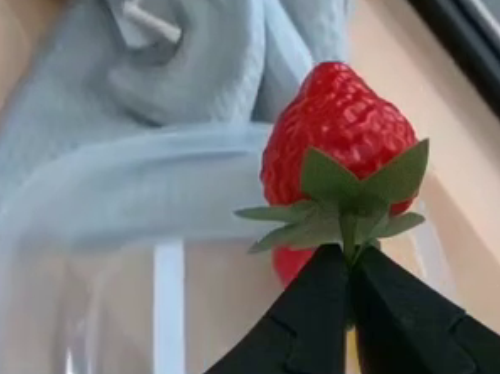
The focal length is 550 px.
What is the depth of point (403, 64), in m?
0.298
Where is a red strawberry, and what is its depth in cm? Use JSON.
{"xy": [339, 120], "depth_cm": 11.2}
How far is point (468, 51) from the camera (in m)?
0.294
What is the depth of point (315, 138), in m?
0.113
